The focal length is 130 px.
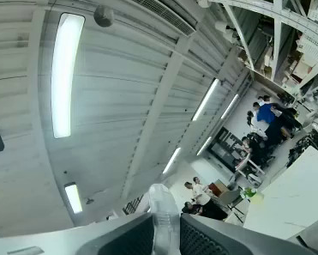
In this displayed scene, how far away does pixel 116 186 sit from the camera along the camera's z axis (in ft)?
12.031

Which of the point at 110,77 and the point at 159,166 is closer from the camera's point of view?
the point at 110,77

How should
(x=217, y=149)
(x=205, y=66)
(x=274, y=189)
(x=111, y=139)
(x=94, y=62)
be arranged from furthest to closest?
1. (x=217, y=149)
2. (x=205, y=66)
3. (x=111, y=139)
4. (x=94, y=62)
5. (x=274, y=189)

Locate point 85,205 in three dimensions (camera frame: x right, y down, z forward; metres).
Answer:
(-2.188, 2.175, 3.080)

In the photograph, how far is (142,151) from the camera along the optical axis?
311.5 centimetres

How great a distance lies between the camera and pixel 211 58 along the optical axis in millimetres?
2998

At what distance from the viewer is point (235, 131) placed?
5120 millimetres

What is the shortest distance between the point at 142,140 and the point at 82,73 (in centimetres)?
190.1

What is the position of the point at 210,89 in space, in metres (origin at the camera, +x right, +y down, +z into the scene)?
(1.234, -0.974, 3.037)

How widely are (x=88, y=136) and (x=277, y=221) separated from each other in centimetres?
251.0

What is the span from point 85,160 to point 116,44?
203.5cm

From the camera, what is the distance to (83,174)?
2444 mm

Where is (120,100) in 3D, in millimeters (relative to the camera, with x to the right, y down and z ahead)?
(-637, -449, 2145)

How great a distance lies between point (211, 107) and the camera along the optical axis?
480.2cm

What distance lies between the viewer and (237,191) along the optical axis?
6.850ft

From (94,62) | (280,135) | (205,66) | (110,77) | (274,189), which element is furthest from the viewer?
(280,135)

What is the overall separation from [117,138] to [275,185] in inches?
101.65

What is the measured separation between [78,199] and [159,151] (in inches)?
108.12

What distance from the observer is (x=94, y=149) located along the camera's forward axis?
232.5 cm

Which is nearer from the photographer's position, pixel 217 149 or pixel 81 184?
pixel 81 184

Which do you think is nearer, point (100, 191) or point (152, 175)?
point (100, 191)

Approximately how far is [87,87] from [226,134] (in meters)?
5.271

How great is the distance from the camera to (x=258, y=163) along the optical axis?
3.739 meters
